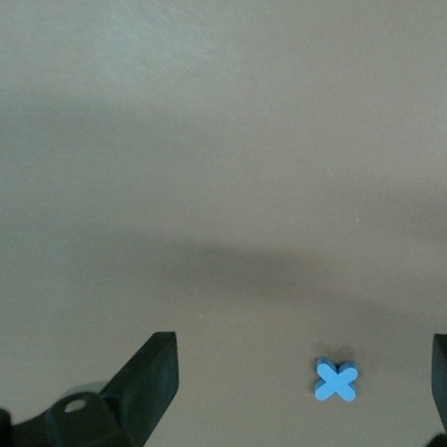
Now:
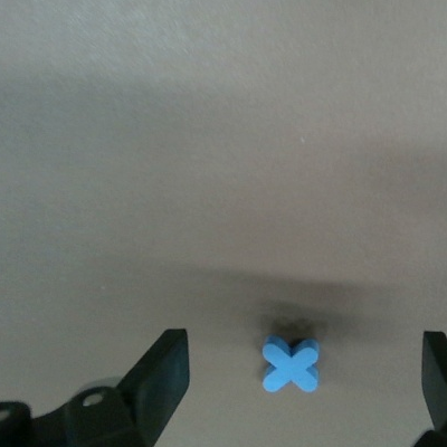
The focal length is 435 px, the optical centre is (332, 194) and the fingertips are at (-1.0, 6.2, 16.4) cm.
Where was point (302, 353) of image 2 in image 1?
[346, 372]
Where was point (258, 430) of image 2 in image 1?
[307, 431]
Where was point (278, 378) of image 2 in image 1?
[326, 390]
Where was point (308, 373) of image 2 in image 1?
[349, 387]
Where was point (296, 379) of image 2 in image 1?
[340, 391]
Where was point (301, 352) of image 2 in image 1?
[345, 371]
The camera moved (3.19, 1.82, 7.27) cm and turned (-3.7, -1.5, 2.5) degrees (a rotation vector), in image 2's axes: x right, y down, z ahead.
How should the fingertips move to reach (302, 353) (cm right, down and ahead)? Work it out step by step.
In image 1: (346, 372)
Lens distortion: small
Without the rotation = (346, 372) rotated by (3.7, 1.5, -2.5) degrees = (364, 339)
Disparity in x = 364 - 302 = 62 px
Pixels from centre = 364 - 332 = 32 px
Depth = (focal length · move right - pixels from centre · move ahead) / disparity = (435 · 3.19 - 32 · 7.27) / 62 = (1387.65 - 232.64) / 62 = 1155.01 / 62 = 18.6 cm
Right of the camera = (x - centre x) · depth / focal length = (302 - 332) · 18.6 / 435 = -1.3 cm
Down from the camera = (y - centre y) · depth / focal length = (353 - 194) · 18.6 / 435 = 6.8 cm
From the fingertips = (right, down, depth) - fingertips = (-1.3, 6.8, 18.6) - (-1.0, 6.2, 16.4) = (-0.3, 0.6, 2.2) cm
Would closing now pinch that exact spot? no
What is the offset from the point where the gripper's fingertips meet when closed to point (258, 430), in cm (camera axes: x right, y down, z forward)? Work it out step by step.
In image 1: (307, 431)
Lens distortion: small
Without the rotation = (307, 431) rotated by (3.7, 1.5, -2.5) degrees = (328, 396)
Disparity in x = 328 - 258 = 70 px
Pixels from centre = 328 - 332 = -4 px
Depth = (focal length · move right - pixels from centre · move ahead) / disparity = (435 · 3.19 - (-4) · 7.27) / 70 = (1387.65 - (-29.08)) / 70 = 1416.73 / 70 = 20.2 cm
Right of the camera = (x - centre x) · depth / focal length = (258 - 332) · 20.2 / 435 = -3.4 cm
Down from the camera = (y - centre y) · depth / focal length = (430 - 194) · 20.2 / 435 = 11.0 cm
From the fingertips = (right, down, depth) - fingertips = (-3.4, 11.0, 20.2) - (-1.0, 6.2, 16.4) = (-2.4, 4.8, 3.8) cm
Would closing now pinch that exact spot? no
